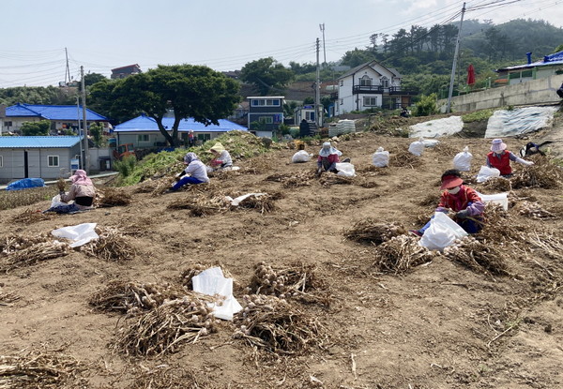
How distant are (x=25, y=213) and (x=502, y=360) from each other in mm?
7793

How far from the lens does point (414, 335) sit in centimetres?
373

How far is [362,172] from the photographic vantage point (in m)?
11.1

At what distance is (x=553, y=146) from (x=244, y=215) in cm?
871

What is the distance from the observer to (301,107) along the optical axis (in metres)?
50.2

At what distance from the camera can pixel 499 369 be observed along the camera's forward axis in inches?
132

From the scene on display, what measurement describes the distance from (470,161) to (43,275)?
8.52 metres

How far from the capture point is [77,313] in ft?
14.0

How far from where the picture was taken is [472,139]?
51.4ft

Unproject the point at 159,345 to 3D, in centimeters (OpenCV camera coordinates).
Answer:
(-92, 114, 353)

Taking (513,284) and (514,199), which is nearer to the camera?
(513,284)

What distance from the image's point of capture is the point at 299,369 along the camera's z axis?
3.32 m

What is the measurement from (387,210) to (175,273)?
3810 millimetres

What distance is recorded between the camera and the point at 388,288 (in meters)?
4.57

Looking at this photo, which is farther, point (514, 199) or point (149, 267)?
point (514, 199)

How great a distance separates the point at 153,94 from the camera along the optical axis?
34562 millimetres

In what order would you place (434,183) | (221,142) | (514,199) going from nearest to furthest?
(514,199)
(434,183)
(221,142)

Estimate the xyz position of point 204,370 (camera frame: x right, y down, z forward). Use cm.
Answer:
(-54, 123, 327)

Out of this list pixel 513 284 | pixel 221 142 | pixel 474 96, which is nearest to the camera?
pixel 513 284

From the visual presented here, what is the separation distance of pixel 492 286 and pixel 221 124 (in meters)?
41.6

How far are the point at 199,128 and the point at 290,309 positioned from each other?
1545 inches

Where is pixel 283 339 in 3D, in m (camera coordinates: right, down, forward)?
(0.02, 1.11, 3.58)

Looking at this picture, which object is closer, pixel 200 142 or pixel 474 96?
pixel 474 96
